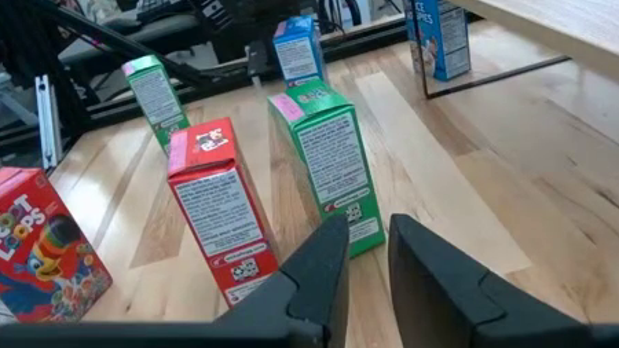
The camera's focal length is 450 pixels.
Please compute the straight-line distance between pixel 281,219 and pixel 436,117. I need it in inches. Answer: 8.2
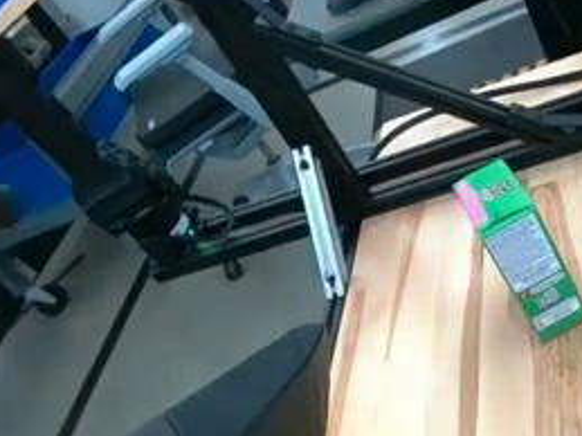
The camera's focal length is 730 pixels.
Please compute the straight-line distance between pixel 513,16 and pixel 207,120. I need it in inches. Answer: 43.0
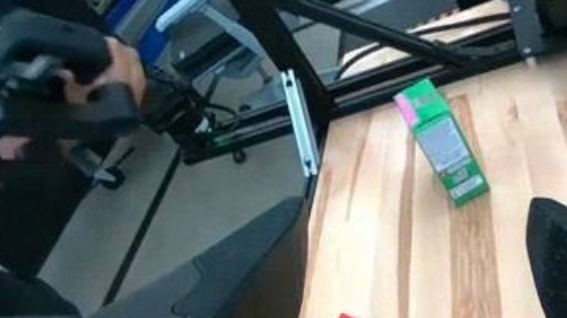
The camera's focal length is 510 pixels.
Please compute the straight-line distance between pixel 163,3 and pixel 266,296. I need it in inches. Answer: 112.2
